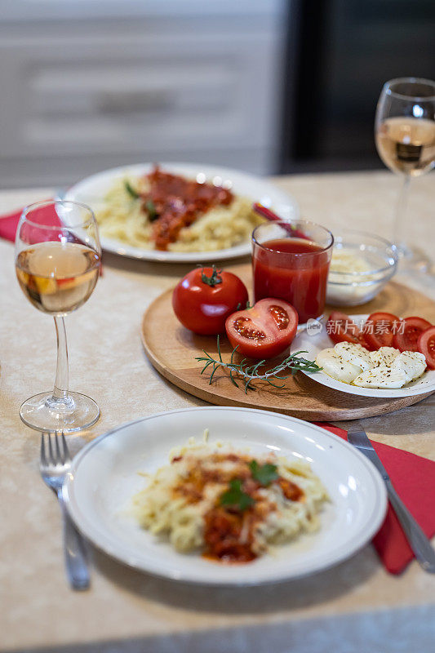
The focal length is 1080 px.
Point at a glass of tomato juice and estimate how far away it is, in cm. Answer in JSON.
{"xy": [292, 264], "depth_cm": 102.7}
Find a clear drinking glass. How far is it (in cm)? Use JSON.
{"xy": [58, 295], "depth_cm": 86.5}
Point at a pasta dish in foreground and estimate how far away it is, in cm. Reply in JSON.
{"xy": [229, 503], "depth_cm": 76.9}
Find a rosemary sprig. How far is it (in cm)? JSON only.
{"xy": [254, 368], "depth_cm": 97.7}
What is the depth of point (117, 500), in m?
0.83
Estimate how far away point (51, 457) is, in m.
0.86
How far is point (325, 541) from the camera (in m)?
0.79
